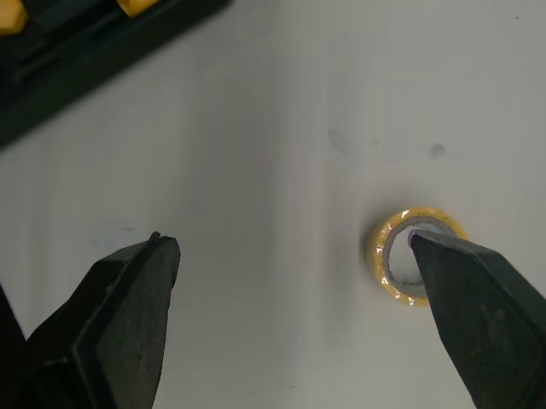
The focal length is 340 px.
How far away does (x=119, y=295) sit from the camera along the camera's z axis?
0.06 metres

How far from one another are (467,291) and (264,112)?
11.9cm

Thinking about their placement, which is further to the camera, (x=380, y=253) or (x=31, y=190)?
(x=31, y=190)

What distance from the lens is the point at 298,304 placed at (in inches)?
5.94

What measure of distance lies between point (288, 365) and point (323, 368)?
1.5 cm

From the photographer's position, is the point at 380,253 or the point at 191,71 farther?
the point at 191,71

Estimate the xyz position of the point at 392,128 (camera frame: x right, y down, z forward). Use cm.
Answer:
(5.6, -3.6, 15.4)

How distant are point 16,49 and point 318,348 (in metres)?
0.21

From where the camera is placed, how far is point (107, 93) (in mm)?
168

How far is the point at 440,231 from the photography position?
0.465 feet

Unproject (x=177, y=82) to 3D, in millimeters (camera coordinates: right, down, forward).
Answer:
(-47, -62, 165)

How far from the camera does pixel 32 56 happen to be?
172 mm

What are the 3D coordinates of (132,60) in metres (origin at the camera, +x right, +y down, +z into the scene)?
(-0.070, -0.073, 0.166)

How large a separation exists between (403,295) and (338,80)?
10.2 centimetres

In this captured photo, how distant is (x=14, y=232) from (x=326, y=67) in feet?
0.58

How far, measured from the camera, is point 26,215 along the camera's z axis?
16.8 centimetres

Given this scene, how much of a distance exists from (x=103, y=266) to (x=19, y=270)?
13.6cm

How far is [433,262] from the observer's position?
88 mm

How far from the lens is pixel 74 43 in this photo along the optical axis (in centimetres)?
17.0

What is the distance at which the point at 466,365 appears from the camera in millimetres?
72
